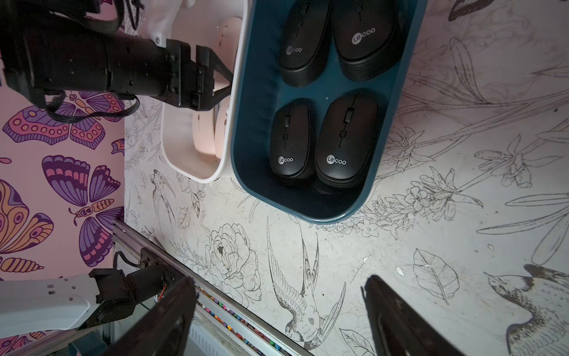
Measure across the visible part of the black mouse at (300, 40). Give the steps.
True span ≈ 5.9 cm
Opposite edges: (280, 38), (329, 45)
Apparent span = √((329 - 280)² + (45 - 38)²) = 49 px
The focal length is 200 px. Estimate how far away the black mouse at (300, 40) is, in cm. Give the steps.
Depth = focal length · true span / apparent span = 200 · 5.9 / 49 = 24.1 cm
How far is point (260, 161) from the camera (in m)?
0.274
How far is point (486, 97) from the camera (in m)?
0.168
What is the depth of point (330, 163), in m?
0.211
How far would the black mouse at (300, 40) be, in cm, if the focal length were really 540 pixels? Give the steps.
Depth = focal length · true span / apparent span = 540 · 5.9 / 49 = 65.0 cm
